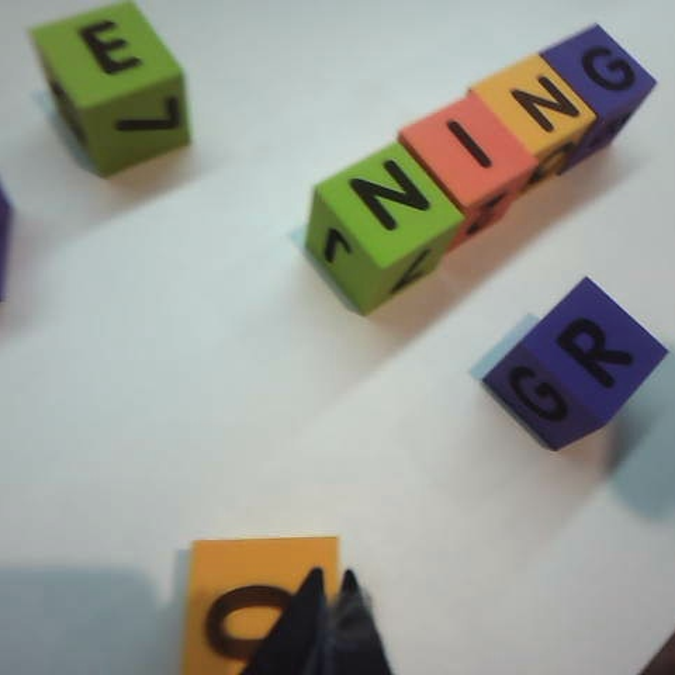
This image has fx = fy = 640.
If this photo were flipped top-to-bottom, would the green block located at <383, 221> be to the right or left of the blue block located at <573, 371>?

left

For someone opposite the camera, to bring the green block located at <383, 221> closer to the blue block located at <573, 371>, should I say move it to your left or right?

left

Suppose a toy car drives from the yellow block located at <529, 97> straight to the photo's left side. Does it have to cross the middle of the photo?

yes

